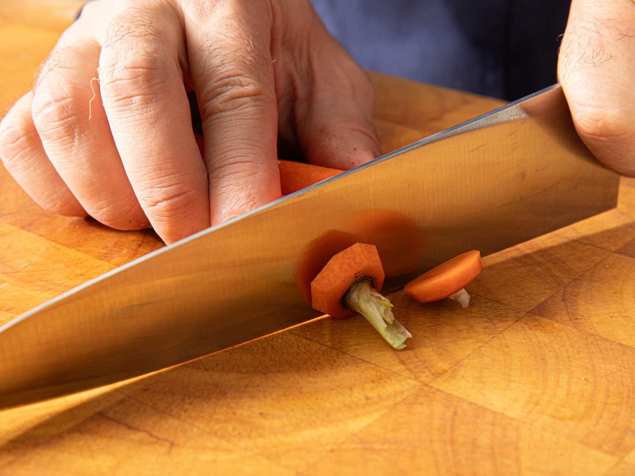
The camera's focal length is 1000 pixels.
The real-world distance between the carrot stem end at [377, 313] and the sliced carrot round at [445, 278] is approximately two centimetres.
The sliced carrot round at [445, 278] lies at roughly twenty-seven centimetres from the camera.
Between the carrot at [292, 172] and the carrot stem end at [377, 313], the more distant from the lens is the carrot.
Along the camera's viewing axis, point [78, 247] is thirty-two centimetres out.
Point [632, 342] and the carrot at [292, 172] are twelve centimetres apart.
